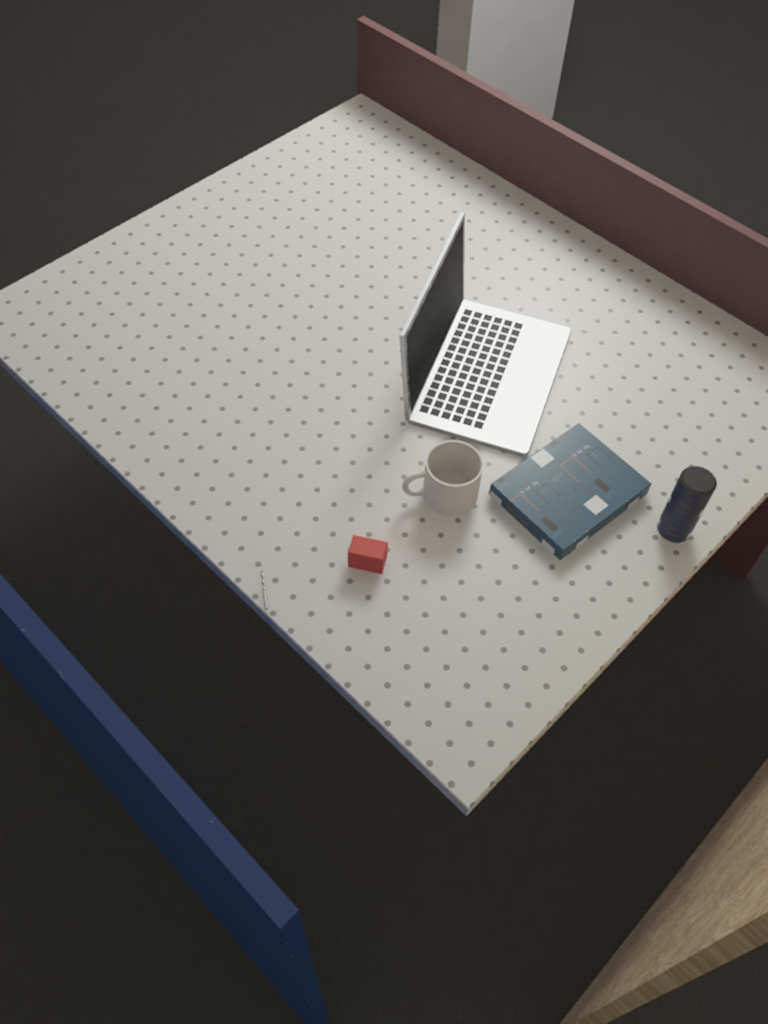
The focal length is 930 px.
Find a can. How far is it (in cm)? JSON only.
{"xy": [686, 503], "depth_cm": 134.7}
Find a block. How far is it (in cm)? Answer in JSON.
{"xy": [367, 554], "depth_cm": 135.9}
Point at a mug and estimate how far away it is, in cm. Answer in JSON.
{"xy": [453, 470], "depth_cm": 149.3}
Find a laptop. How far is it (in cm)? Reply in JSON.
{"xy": [475, 361], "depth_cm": 162.2}
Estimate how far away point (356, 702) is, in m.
1.28
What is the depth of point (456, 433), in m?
1.53
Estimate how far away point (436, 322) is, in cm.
155.4
